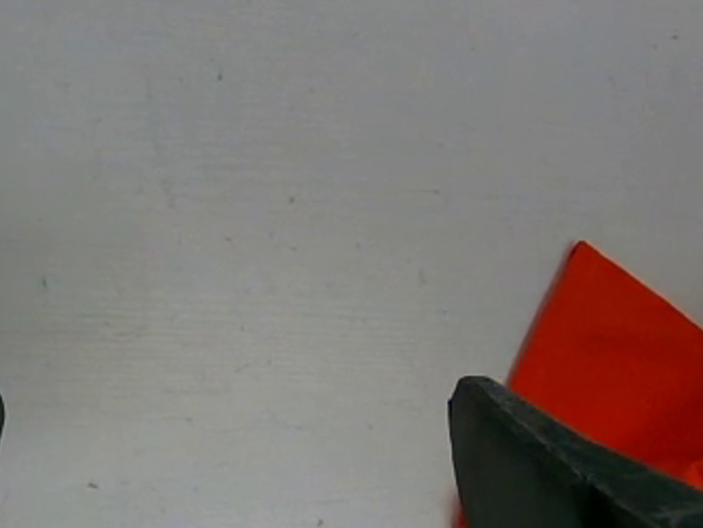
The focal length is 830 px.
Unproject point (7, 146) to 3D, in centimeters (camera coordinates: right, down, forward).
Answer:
(-13.8, -4.7, 32.1)

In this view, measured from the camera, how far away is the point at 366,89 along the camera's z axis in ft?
1.283

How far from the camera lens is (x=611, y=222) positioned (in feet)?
1.409

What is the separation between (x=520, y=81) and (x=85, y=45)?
212 millimetres

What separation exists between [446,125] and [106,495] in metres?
0.228

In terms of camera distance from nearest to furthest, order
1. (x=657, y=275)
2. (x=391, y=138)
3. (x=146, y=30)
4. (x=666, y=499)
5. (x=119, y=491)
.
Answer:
(x=666, y=499)
(x=119, y=491)
(x=146, y=30)
(x=391, y=138)
(x=657, y=275)

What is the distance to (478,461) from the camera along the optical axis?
0.135 meters

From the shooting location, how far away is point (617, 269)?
0.422 m

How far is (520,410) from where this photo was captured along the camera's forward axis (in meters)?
0.125

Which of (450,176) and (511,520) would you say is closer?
(511,520)

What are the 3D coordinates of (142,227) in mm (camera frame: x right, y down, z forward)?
(-86, -15, 336)

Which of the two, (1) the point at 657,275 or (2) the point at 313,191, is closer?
(2) the point at 313,191

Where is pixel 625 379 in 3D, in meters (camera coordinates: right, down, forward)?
(0.130, 0.055, 0.411)

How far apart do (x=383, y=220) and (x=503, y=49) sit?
0.377 feet

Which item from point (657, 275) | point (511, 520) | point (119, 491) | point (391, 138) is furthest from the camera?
point (657, 275)

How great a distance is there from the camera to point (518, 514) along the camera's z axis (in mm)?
115

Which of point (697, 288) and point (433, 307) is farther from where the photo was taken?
point (697, 288)

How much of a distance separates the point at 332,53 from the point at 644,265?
0.616ft

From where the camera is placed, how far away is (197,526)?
319 millimetres

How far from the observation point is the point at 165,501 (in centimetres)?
31.7

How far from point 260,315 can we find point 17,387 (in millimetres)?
103

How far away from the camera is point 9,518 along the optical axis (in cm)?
29.3

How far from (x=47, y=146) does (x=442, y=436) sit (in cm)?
20.9
